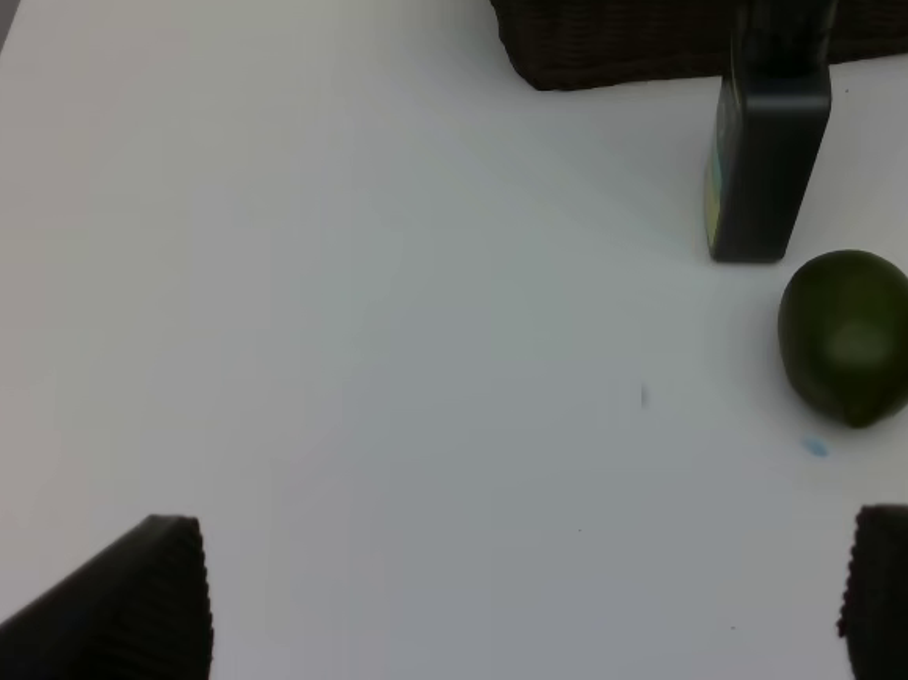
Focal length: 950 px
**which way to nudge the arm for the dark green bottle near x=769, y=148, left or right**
right

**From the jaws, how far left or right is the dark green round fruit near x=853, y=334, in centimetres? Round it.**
right: 13

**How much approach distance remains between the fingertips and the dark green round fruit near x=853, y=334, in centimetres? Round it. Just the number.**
23

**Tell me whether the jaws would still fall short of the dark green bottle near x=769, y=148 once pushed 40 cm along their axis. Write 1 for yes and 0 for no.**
0

